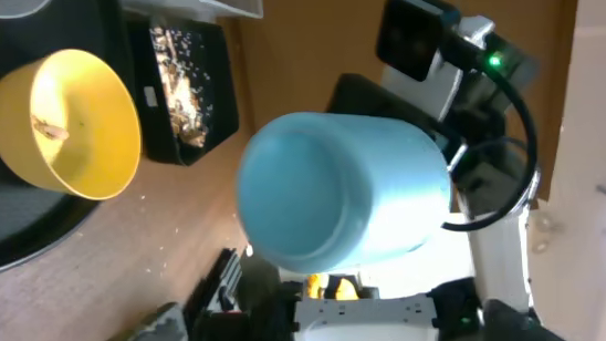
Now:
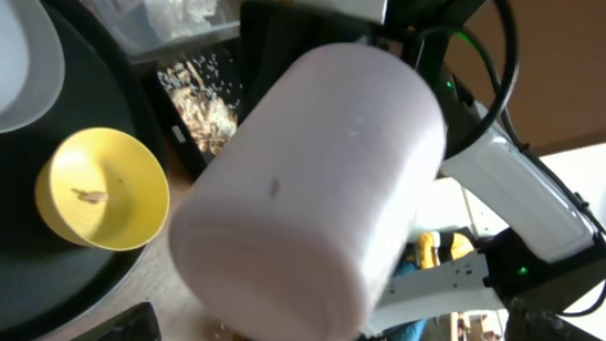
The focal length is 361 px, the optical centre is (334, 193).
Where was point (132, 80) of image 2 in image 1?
[118, 19]
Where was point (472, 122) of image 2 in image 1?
moved
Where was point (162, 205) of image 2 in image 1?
[131, 158]
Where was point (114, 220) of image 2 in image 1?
[66, 164]
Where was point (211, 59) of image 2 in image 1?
[186, 37]
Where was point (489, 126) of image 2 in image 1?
moved
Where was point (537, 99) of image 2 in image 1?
hidden
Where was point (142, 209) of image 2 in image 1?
[102, 161]
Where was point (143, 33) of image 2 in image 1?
out of view
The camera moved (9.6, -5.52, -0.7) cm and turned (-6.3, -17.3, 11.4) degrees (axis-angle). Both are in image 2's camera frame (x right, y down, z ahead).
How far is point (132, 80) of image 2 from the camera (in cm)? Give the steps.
In image 1: (118, 19)
Lens distortion: small
With the camera's turn undone = (118, 19) rotated by (6.3, 17.3, -11.4) degrees = (210, 28)
Parallax in x = 210 - 132 = 78 px
Pixels from centre = 210 - 334 = -124 px
Depth = (focal length × move right - pixels from centre × move ahead) / parallax = (361 × 9.6 - (-124) × (-0.7)) / 78 = (3465.6 - 86.8) / 78 = 3378.8 / 78 = 43.3 cm
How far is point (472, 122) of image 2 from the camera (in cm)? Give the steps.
In image 1: it moved, so can't triangulate
Depth ≈ 28.2 cm
